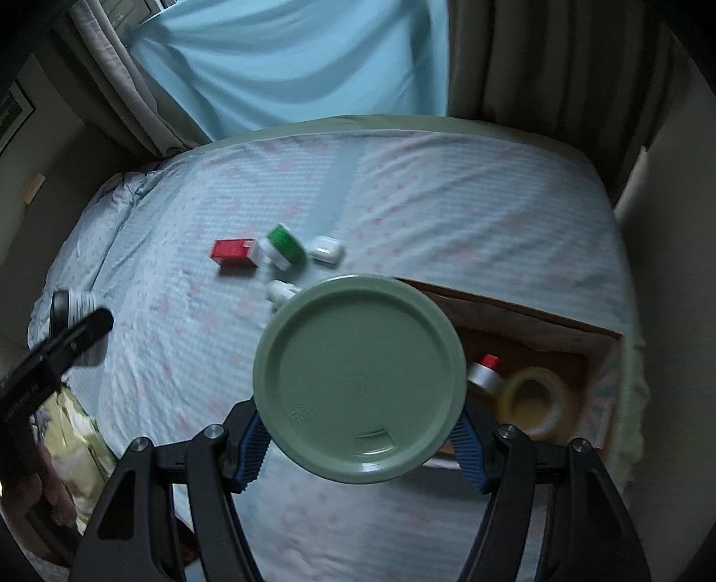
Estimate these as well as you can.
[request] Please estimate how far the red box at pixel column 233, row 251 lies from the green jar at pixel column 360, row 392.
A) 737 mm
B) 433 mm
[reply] B) 433 mm
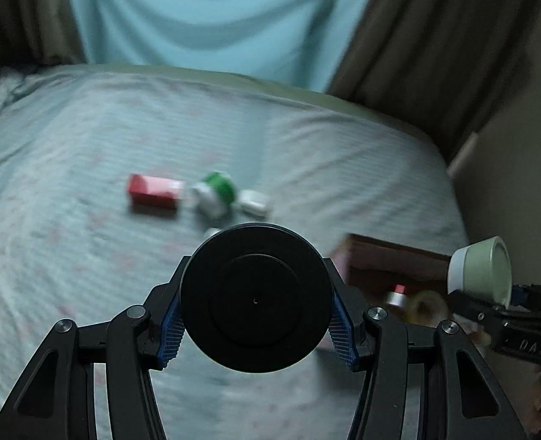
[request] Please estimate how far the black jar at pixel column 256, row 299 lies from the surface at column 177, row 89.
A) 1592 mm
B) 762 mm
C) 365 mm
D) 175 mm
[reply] B) 762 mm
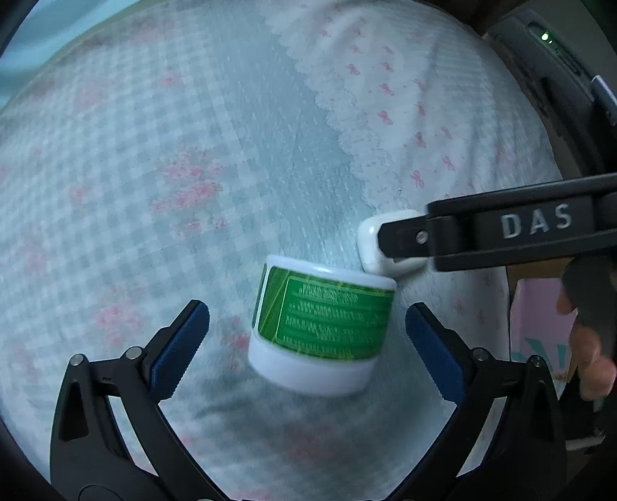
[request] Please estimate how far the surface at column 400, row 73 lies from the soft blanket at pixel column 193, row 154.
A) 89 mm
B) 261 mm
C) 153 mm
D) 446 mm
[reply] B) 261 mm
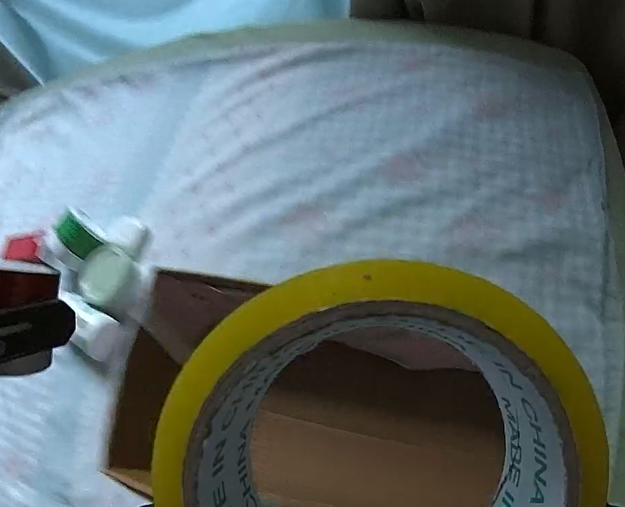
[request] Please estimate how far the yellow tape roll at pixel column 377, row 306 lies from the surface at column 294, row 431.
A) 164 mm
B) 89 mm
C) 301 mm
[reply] C) 301 mm
